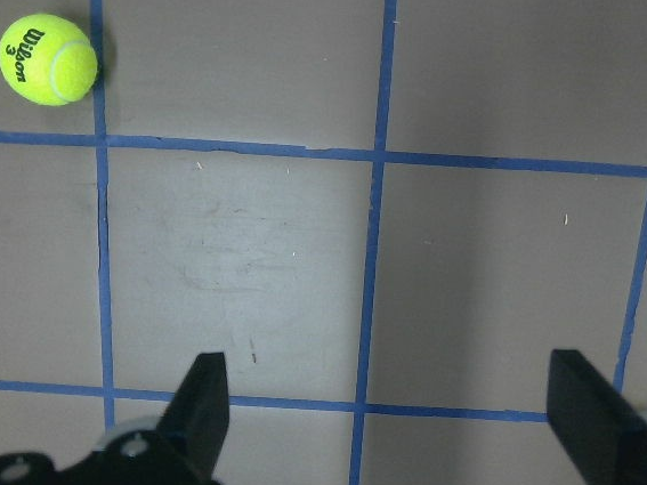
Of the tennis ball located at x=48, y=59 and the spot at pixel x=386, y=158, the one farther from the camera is the spot at pixel x=386, y=158.
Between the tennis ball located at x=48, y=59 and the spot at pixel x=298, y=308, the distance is 0.277 metres.
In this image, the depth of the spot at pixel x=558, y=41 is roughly 0.423 metres.
